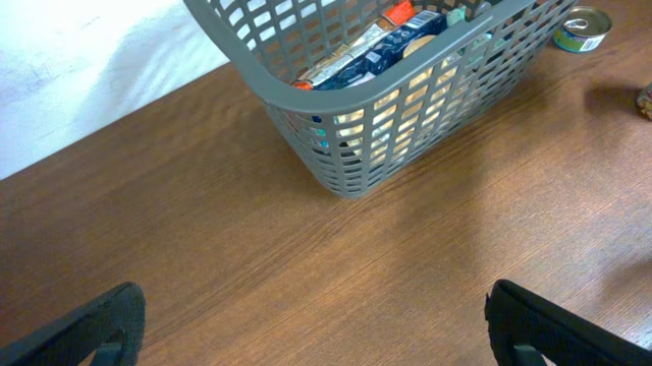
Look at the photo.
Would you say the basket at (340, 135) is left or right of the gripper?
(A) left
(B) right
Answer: (B)
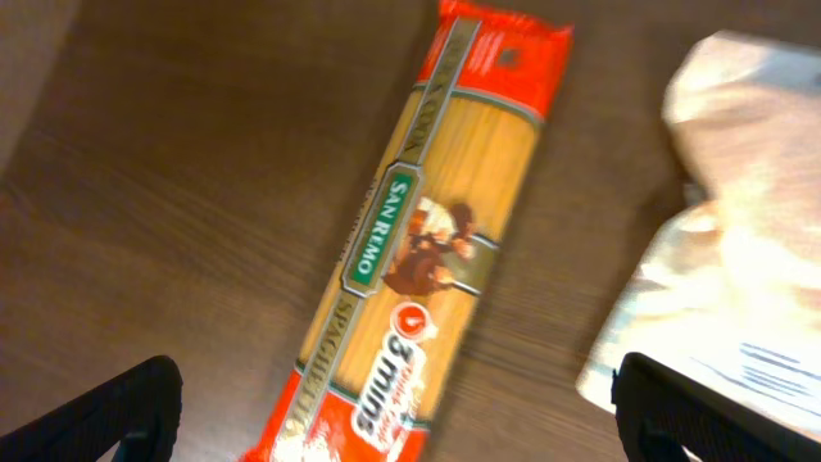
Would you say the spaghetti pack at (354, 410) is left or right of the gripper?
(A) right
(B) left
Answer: (B)
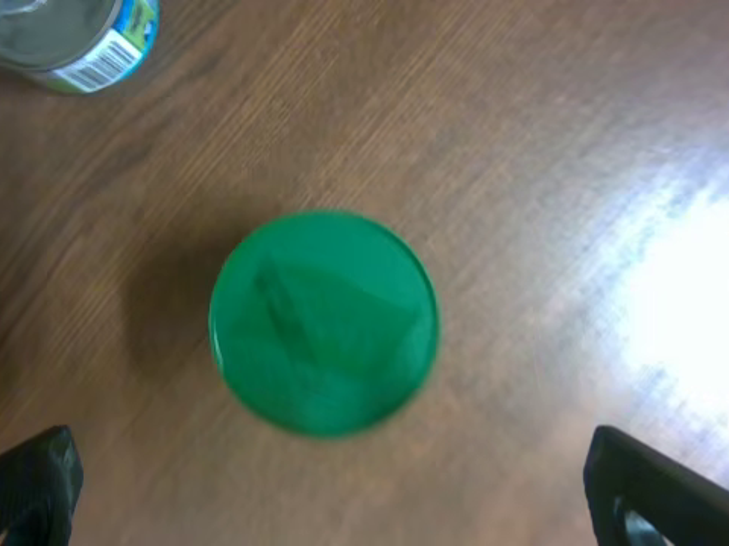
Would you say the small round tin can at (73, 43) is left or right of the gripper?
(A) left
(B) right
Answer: (A)
